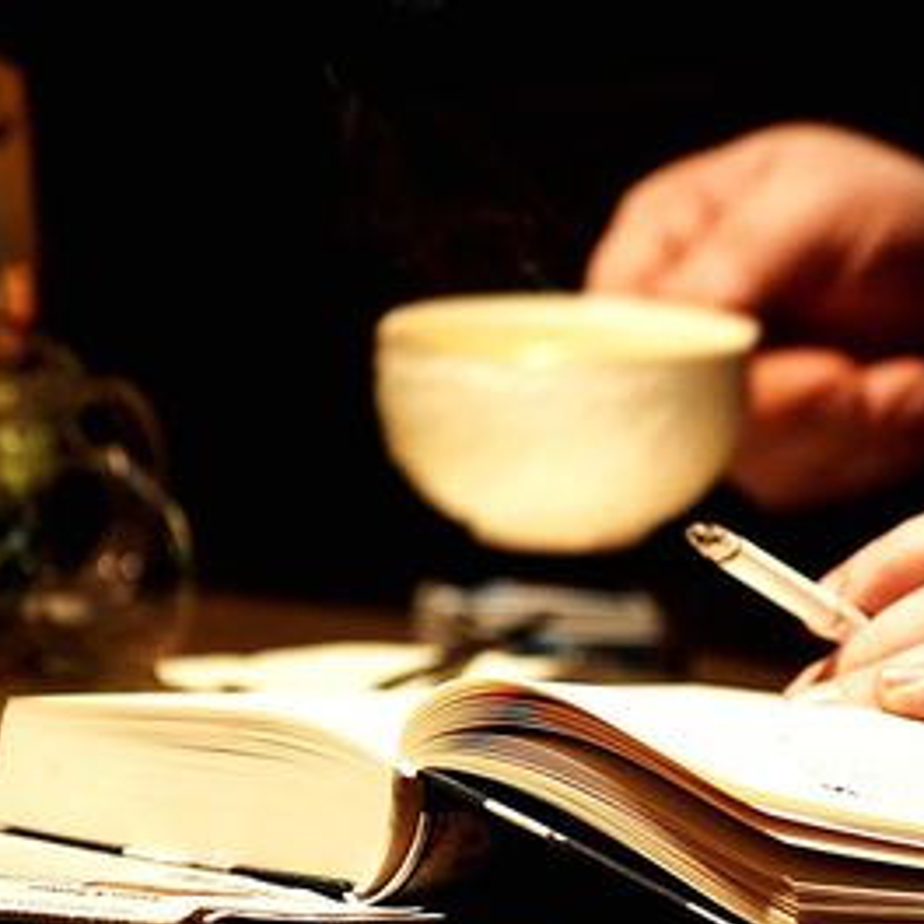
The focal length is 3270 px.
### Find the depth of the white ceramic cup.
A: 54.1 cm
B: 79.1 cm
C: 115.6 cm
B

